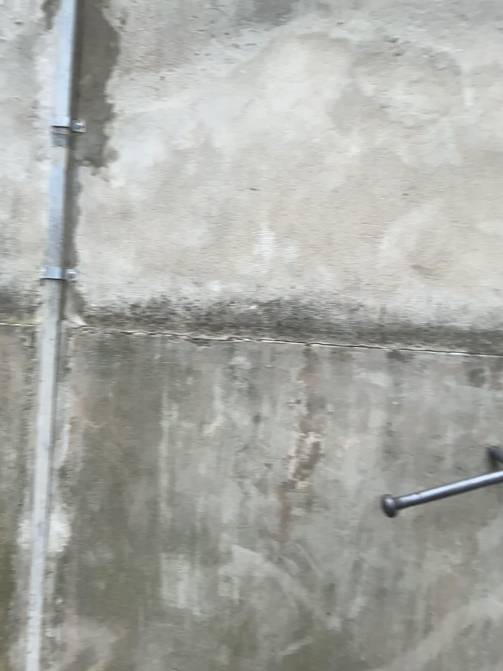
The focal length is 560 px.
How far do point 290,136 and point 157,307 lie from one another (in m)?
0.57

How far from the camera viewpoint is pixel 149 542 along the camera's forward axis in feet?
4.83

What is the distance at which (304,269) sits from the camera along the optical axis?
4.84ft

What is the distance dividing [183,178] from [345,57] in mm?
531

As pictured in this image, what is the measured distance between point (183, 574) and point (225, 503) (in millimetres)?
220

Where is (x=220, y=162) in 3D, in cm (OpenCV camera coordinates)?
(-8, -44, 148)

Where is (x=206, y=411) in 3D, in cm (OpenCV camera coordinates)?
(-11, 22, 146)

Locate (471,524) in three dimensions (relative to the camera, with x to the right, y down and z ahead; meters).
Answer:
(0.58, 0.51, 1.45)

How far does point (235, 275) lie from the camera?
1478 millimetres

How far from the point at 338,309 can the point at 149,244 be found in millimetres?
530

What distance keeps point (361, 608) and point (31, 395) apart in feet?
3.38

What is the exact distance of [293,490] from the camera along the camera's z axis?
1.46 metres

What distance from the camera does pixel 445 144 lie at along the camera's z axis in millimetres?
1468

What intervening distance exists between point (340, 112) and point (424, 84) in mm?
231

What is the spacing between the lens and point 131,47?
147 centimetres

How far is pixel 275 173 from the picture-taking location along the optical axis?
1475 millimetres

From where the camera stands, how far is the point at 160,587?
4.84 ft

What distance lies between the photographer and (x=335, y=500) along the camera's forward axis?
4.78 feet
